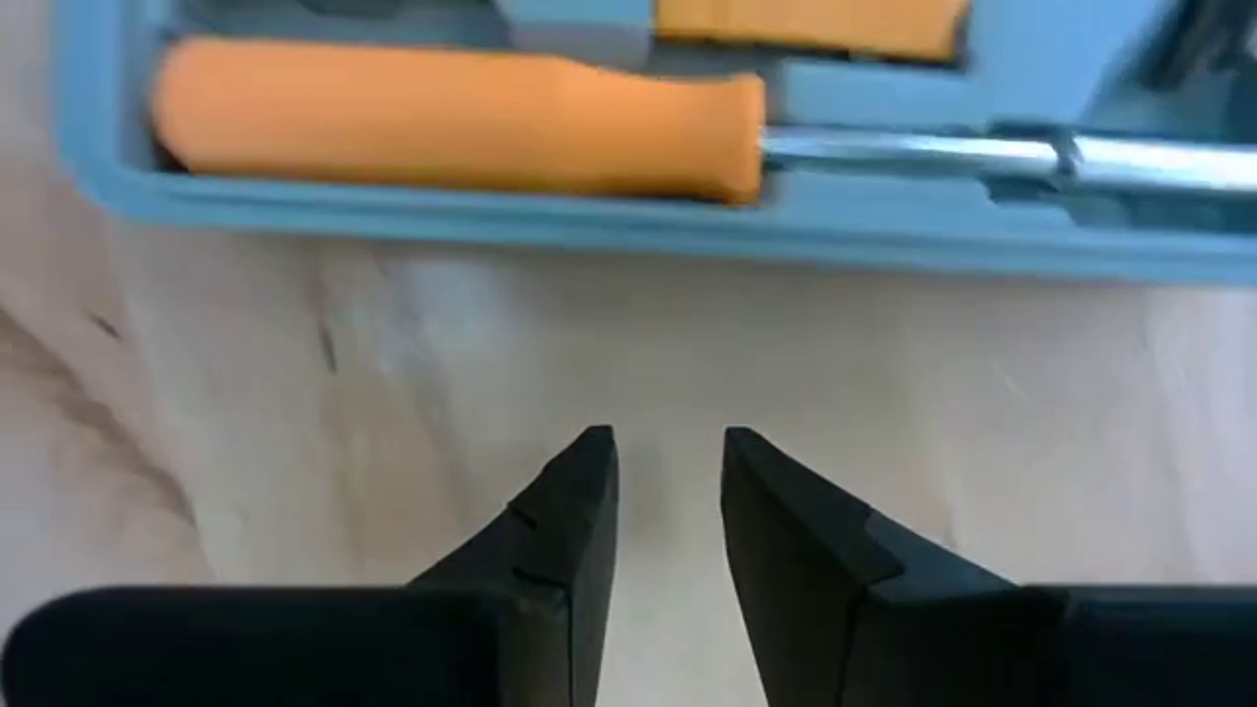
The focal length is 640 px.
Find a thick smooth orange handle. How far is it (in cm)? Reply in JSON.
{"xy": [272, 108], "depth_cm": 9.1}
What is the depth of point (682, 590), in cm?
12.4
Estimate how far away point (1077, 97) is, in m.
0.099
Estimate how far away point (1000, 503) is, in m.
0.125
